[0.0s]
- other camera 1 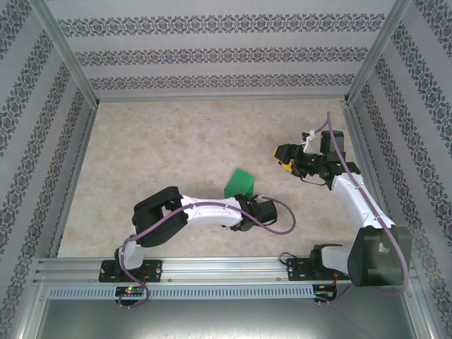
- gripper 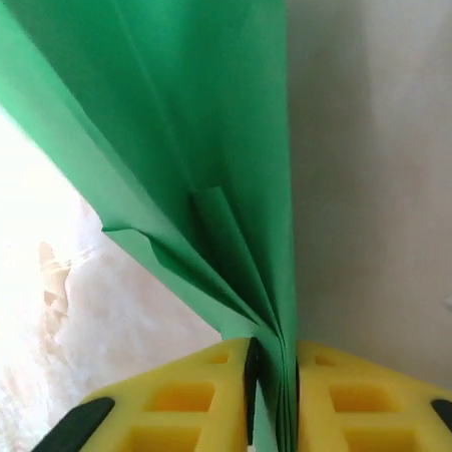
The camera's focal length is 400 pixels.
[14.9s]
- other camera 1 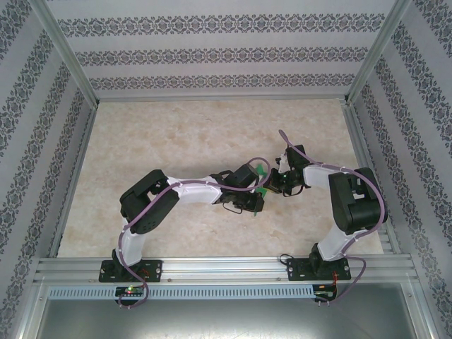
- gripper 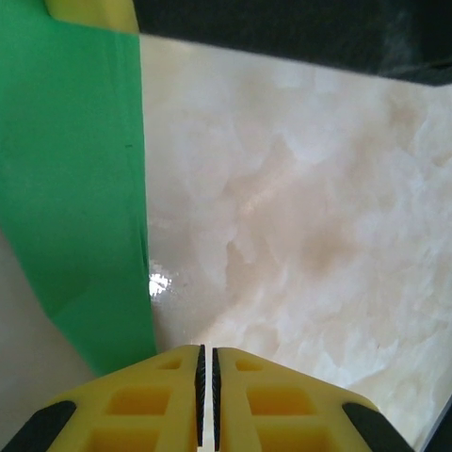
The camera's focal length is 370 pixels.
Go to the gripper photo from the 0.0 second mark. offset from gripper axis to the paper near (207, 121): Left by 2 cm; up by 5 cm.
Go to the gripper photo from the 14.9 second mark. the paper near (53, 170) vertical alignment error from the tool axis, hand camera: Up by 5 cm.
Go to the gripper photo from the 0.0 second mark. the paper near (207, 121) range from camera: 9 cm.
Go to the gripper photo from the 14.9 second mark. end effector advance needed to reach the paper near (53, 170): 1 cm.
